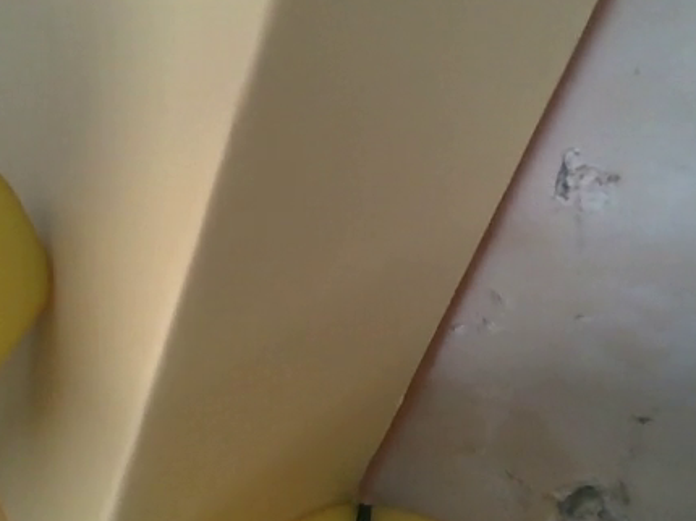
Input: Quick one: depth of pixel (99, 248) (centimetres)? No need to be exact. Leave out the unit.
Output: 6
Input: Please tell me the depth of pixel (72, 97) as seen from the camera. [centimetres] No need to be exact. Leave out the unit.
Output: 7
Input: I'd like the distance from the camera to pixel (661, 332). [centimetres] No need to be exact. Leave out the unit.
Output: 7
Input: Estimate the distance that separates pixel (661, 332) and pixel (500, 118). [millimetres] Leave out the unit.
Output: 29
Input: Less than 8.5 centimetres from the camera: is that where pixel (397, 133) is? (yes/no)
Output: Yes.
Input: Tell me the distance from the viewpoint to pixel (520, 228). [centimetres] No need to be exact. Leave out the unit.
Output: 8
